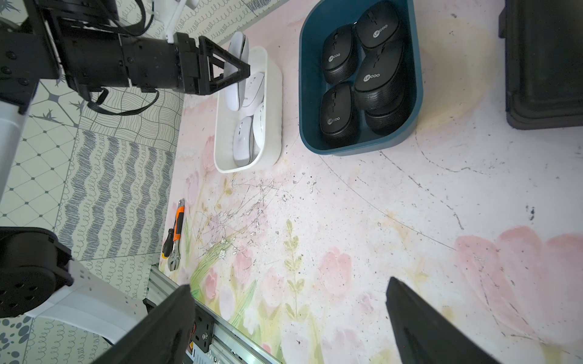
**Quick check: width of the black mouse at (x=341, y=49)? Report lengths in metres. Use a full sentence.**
A gripper closing on the black mouse at (x=341, y=49) needs an opening of about 0.059 metres.

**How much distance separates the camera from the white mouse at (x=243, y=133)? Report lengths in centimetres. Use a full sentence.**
The white mouse at (x=243, y=133) has a depth from the camera of 46.8 centimetres.

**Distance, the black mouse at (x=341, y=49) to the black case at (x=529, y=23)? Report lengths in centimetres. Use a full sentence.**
A straight line from the black mouse at (x=341, y=49) to the black case at (x=529, y=23) would be 21.0 centimetres long.

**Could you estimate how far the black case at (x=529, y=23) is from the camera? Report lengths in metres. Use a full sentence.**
In this image, the depth of the black case at (x=529, y=23) is roughly 0.180 metres.

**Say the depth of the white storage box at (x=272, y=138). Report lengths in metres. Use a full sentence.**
From where the picture was taken, the white storage box at (x=272, y=138) is about 0.401 metres away.

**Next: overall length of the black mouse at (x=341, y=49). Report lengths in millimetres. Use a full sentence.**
In real life, the black mouse at (x=341, y=49) is about 93 millimetres long.

